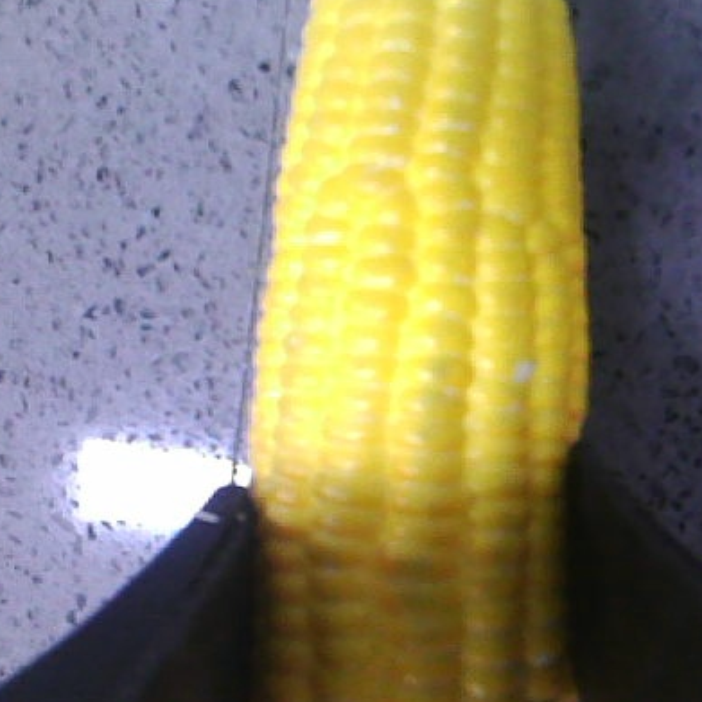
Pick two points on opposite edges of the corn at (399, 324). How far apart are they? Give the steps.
Actual size: about 4.4 cm
Endpoints: (261, 324), (586, 326)
Size in the image = sqrt((586 - 261)^2 + (326 - 324)^2) = 325 px
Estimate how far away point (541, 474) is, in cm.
11.1
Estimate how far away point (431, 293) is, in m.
0.109
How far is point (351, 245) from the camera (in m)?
0.112
